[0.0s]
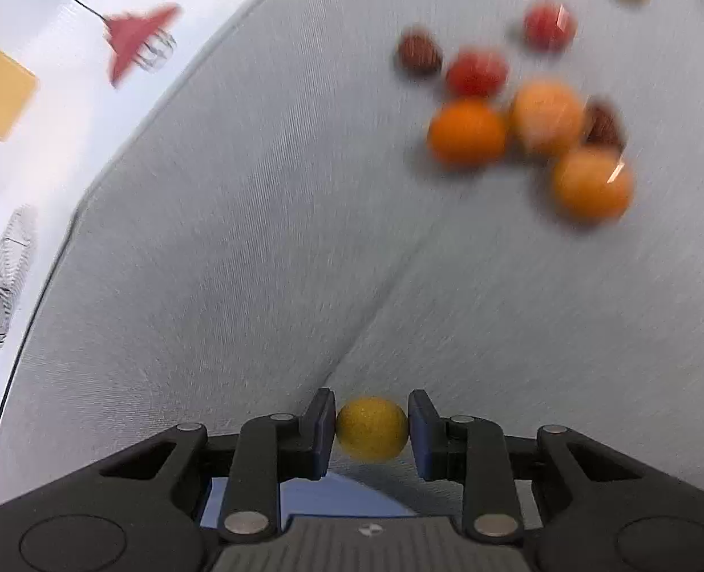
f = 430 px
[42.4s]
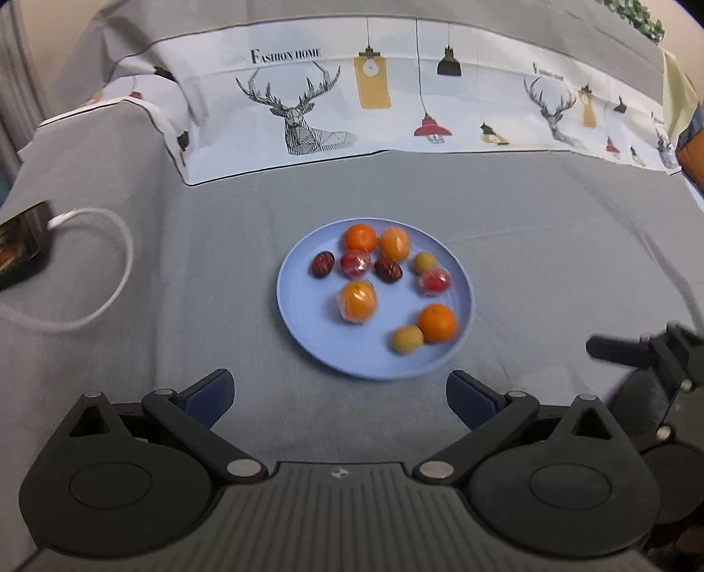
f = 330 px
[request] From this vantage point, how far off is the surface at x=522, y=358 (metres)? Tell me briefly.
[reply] Roughly 0.304 m.
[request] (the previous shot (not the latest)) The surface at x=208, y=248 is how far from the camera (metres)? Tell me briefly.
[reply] Roughly 0.224 m.
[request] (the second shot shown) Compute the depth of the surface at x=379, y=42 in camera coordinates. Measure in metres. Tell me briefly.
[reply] The depth is 0.484 m.
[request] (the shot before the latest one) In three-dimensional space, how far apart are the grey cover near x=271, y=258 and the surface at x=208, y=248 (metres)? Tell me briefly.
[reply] 0.040 m
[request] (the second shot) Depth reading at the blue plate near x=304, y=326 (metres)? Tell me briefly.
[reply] The depth is 0.312 m.
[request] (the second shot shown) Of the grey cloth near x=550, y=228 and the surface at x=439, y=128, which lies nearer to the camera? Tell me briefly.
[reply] The grey cloth near x=550, y=228.
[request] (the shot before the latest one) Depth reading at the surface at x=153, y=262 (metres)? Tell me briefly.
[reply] Roughly 0.232 m from the viewpoint.
